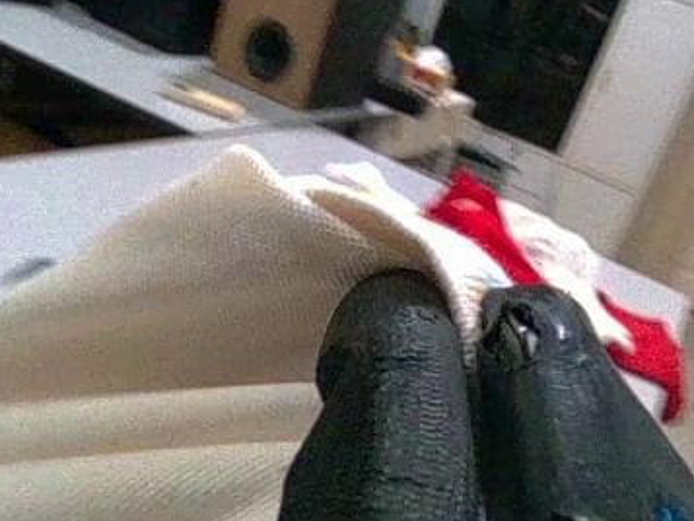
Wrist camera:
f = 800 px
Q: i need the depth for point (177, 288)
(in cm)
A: around 11.3 cm
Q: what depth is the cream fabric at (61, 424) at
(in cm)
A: around 12.5 cm
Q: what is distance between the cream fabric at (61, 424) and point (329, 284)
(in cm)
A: around 5.2 cm
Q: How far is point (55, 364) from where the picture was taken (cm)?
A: around 12.6 cm
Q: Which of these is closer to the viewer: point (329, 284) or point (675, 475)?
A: point (675, 475)
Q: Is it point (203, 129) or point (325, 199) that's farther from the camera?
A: point (203, 129)
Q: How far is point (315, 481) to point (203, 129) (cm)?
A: around 110.0 cm
